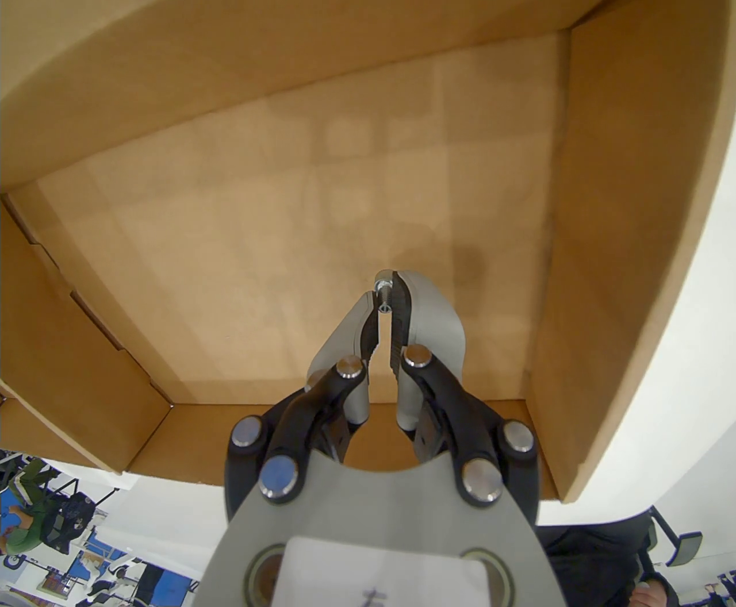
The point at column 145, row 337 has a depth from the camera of 19.6 cm.
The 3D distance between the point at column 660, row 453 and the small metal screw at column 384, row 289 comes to 30.8 cm.
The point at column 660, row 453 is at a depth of 23.1 cm.
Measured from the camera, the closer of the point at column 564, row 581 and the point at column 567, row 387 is the point at column 567, row 387.
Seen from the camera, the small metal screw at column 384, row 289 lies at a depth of 12.2 cm.
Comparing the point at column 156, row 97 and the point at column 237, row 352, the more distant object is the point at column 237, row 352.
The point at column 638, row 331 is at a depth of 7.8 cm.
